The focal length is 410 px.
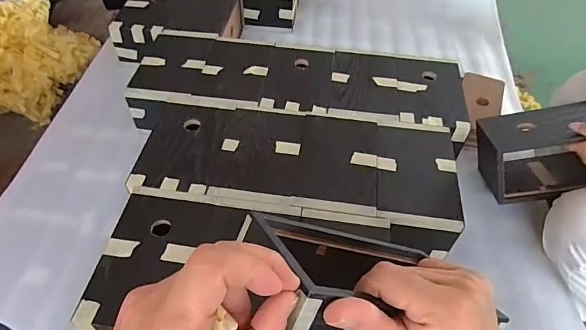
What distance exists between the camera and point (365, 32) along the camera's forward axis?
46.97 inches

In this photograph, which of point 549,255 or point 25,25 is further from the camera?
point 25,25

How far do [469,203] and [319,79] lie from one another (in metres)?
0.384

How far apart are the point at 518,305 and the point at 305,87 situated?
0.544 m

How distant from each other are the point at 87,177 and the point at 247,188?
0.366 meters

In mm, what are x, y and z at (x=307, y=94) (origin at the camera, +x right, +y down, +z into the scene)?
(29, -143, 830)

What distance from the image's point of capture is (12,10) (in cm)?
115.4

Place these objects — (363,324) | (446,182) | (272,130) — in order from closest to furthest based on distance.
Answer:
1. (363,324)
2. (446,182)
3. (272,130)

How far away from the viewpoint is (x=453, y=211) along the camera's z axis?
0.645 meters

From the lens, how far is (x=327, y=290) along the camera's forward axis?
25.6 cm

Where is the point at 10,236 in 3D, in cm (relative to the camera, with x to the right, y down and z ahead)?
(-48.7, 12.3, 71.1)

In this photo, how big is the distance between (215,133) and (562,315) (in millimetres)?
666

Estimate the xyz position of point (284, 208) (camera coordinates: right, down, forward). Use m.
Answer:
(-0.013, 0.068, 0.636)

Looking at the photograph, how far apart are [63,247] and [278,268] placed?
2.036ft

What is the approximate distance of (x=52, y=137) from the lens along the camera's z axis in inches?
33.99

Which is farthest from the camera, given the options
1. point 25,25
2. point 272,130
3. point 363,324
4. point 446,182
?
point 25,25

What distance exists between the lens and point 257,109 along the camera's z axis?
792 mm

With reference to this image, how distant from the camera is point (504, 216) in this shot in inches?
30.09

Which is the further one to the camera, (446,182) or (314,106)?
(314,106)

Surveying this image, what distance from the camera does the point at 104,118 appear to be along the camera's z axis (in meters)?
0.902

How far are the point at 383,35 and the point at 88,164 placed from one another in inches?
33.49

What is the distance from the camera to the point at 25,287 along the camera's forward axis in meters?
0.660

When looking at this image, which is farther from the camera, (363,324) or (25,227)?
(25,227)
